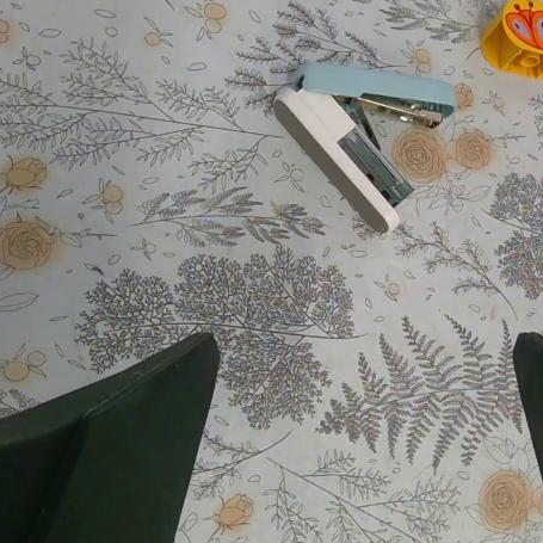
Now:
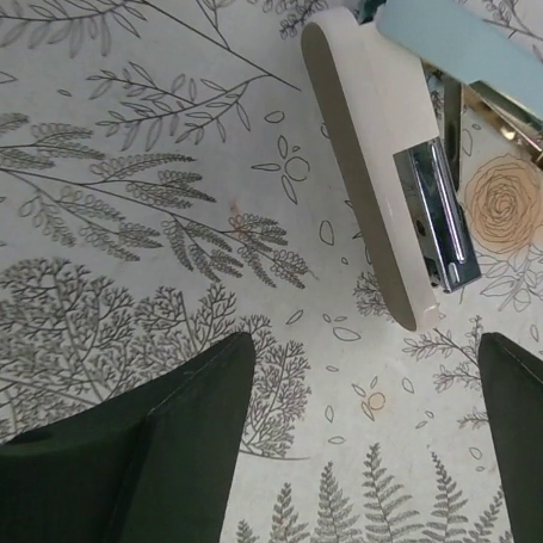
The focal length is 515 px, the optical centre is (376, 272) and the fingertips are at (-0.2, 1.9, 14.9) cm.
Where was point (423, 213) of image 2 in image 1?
[366, 167]
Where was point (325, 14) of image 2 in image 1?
[280, 95]
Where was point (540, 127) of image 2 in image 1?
[409, 103]
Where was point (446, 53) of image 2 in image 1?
[342, 87]
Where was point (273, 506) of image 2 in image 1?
[358, 369]
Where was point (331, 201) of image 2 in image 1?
[320, 184]
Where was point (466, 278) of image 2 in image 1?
[405, 193]
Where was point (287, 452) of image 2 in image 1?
[352, 333]
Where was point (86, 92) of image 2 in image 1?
[189, 173]
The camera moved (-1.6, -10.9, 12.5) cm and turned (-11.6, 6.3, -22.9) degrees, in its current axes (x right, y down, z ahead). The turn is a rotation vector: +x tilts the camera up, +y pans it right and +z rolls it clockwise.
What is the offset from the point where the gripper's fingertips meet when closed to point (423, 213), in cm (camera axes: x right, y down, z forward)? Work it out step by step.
Match in image 1: (366, 167)
Lens distortion: small
Without the rotation = (366, 167) rotated by (11.6, -6.3, 22.9) degrees = (374, 47)
Parallax in y = 47 - 213 = -166 px
Pixels from centre = 47 - 272 = -225 px
Depth = (focal length × move down - pixels from centre × move ahead) / parallax = (515 × (-10.9) - (-225) × 12.5) / (-166) = (-5613.5 - (-2812.5)) / (-166) = -2801 / (-166) = 16.9 cm
Right of the camera = (x - centre x) × depth / focal length = (423 - 376) × 16.9 / 515 = 1.5 cm
Down from the camera = (y - centre y) × depth / focal length = (213 - 272) × 16.9 / 515 = -1.9 cm
Offset = (right, down, depth) - fingertips = (1.5, -1.9, 16.9) - (-0.2, 1.9, 14.9) = (1.7, -3.8, 2.0) cm
Would closing now pinch that exact spot? no
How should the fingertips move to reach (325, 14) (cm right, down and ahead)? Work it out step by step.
Match in image 1: (280, 95)
Lens distortion: small
Without the rotation = (280, 95) rotated by (11.6, -6.3, 22.9) degrees = (318, -74)
Parallax in y = -74 - 14 = -88 px
Pixels from centre = -74 - 272 = -346 px
Depth = (focal length × move down - pixels from centre × move ahead) / parallax = (515 × (-10.9) - (-346) × 12.5) / (-88) = (-5613.5 - (-4325)) / (-88) = -1288.5 / (-88) = 14.6 cm
Right of the camera = (x - centre x) × depth / focal length = (325 - 376) × 14.6 / 515 = -1.4 cm
Down from the camera = (y - centre y) × depth / focal length = (14 - 272) × 14.6 / 515 = -7.3 cm
Offset = (right, down, depth) - fingertips = (-1.4, -7.3, 14.6) - (-0.2, 1.9, 14.9) = (-1.2, -9.2, -0.3) cm
Would closing now pinch that exact spot? no
